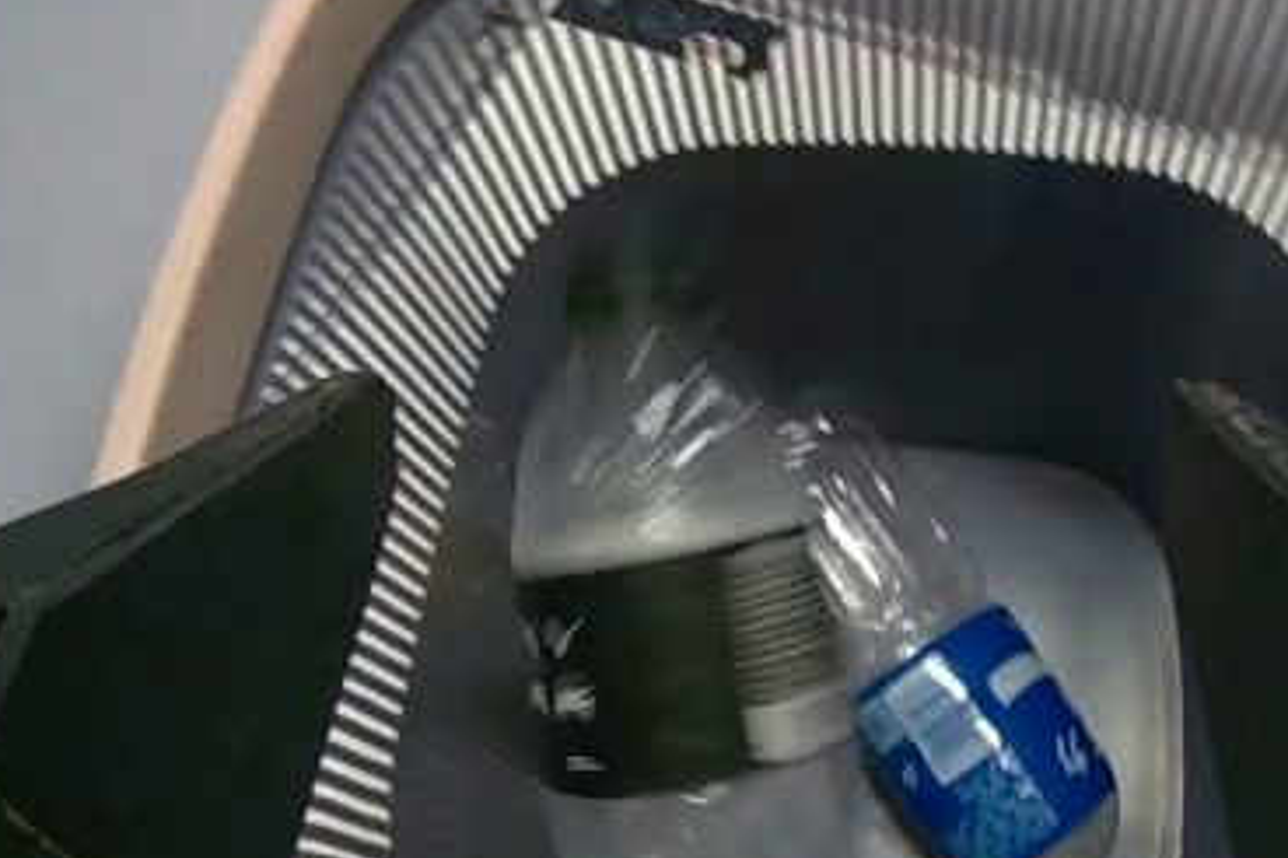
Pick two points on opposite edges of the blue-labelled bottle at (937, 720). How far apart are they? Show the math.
Actual size ≈ 6.8 cm
Endpoints: (868, 768), (1039, 652)
Size in the image = √((1039 - 868)² + (768 - 652)²) = 207 px
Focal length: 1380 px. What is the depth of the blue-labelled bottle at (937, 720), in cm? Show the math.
Depth = focal length · actual size / size in the image = 1380 · 6.8 / 207 = 45.3 cm
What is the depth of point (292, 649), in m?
0.127
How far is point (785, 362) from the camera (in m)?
0.436
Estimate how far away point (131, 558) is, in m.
0.098
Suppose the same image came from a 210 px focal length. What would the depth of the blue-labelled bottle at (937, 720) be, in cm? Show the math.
Depth = focal length · actual size / size in the image = 210 · 6.8 / 207 = 6.9 cm
